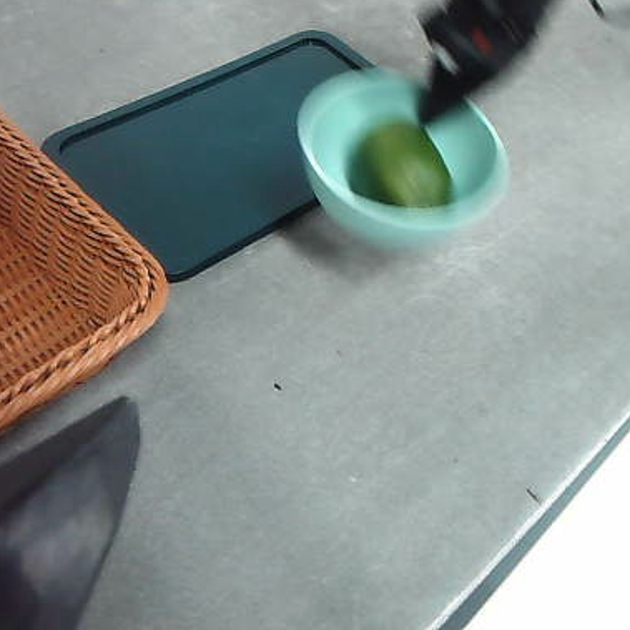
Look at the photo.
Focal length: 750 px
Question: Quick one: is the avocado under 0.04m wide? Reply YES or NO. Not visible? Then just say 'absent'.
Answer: NO

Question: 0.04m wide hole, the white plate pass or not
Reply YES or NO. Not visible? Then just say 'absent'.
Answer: absent

